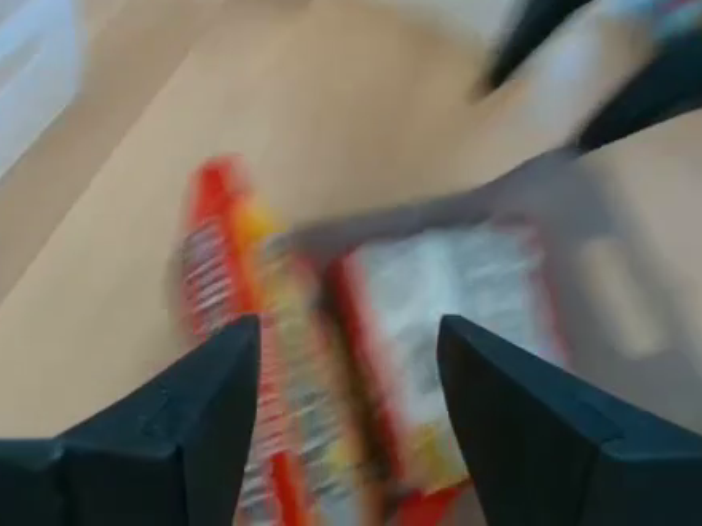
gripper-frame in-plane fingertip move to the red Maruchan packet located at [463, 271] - right 70 mm and down 44 mm
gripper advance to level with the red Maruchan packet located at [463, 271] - 138 mm
